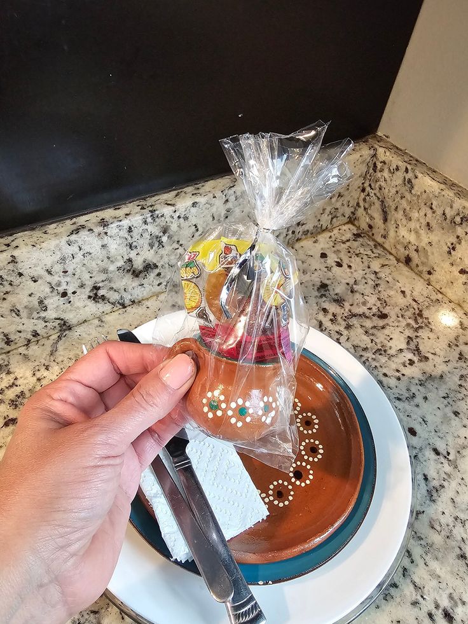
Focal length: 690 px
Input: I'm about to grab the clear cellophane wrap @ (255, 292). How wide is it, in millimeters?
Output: 82 mm
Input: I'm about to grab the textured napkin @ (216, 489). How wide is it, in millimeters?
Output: 70 mm
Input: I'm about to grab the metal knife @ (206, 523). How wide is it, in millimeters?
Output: 23 mm
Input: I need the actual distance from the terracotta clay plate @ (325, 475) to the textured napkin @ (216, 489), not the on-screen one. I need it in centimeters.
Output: 7.8 cm
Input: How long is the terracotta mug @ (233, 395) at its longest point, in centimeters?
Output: 7.8 cm
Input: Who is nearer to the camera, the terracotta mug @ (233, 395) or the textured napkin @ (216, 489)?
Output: The terracotta mug
